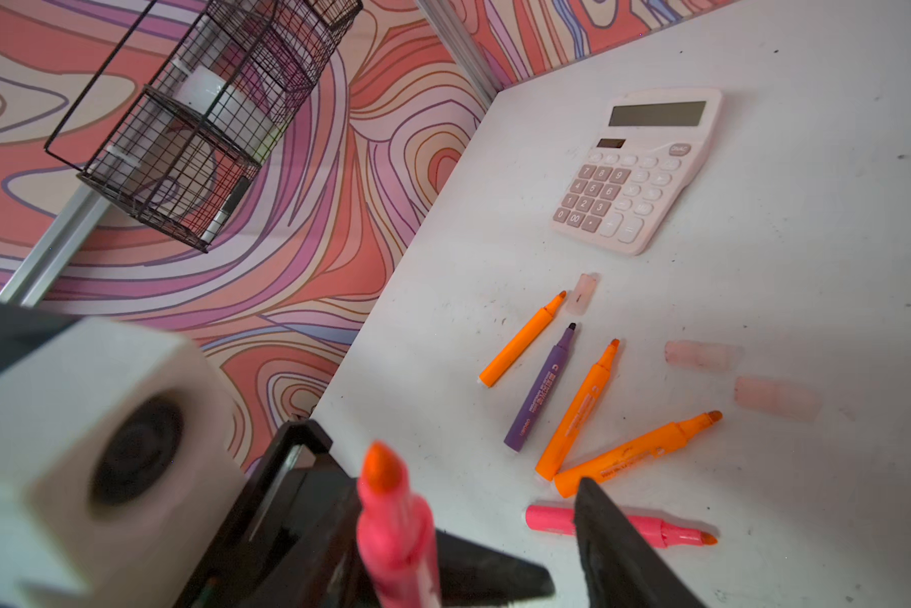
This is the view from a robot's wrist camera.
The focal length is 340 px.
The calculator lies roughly 340 millimeters from the fingertips.
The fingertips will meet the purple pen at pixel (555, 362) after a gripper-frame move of 85 millimeters right, 93 millimeters down and 185 millimeters forward.
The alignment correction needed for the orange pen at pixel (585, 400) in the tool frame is 100 millimeters right and 98 millimeters down.
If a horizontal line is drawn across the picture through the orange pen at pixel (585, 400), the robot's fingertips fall below it.
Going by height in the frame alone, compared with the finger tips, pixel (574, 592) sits lower.
